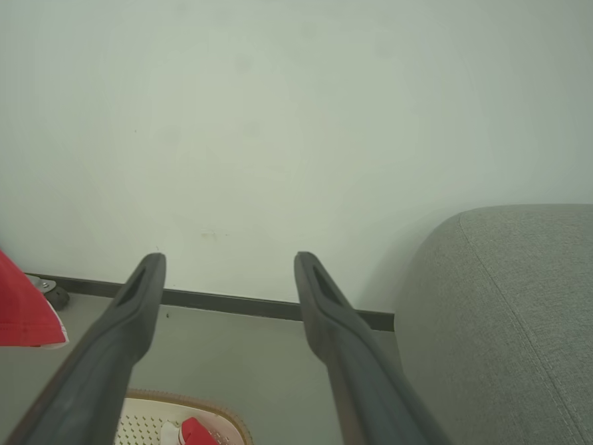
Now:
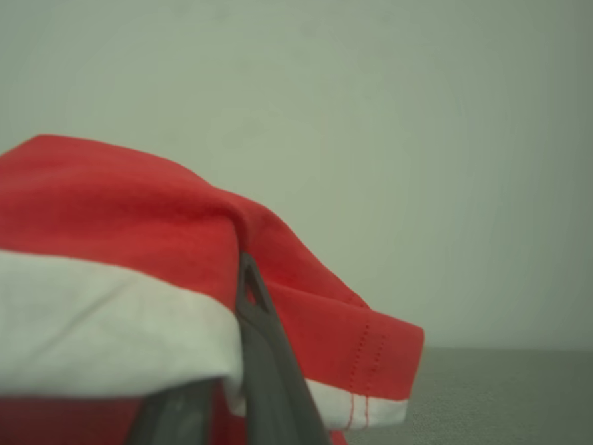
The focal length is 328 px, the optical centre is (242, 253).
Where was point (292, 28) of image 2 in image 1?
out of view
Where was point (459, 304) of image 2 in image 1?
out of view
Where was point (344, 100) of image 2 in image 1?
out of view
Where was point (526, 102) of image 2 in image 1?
out of view
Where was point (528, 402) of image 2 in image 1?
out of view
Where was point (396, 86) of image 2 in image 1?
out of view
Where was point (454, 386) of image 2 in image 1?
out of view
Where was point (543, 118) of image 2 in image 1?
out of view
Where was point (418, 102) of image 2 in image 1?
out of view
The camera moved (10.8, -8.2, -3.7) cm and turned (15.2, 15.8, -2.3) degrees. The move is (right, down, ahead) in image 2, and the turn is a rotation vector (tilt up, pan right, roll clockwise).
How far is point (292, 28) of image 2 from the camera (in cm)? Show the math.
In image 1: out of view, so can't triangulate
Estimated depth ≈ 44.2 cm
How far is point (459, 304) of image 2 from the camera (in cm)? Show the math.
In image 1: out of view, so can't triangulate
Estimated depth ≈ 55.1 cm
